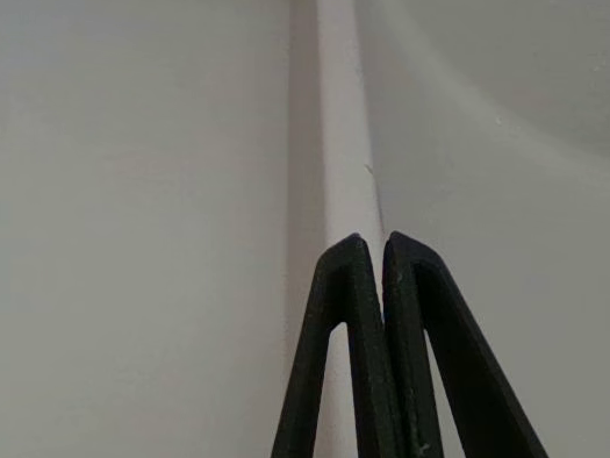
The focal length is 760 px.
The distance between the lens and the surface at (601, 333) is 35.2cm.
Of the surface at (325, 177) and the surface at (45, 243), the more distant from the viewpoint is the surface at (45, 243).
In camera coordinates, the surface at (539, 373) has a depth of 32.7cm.
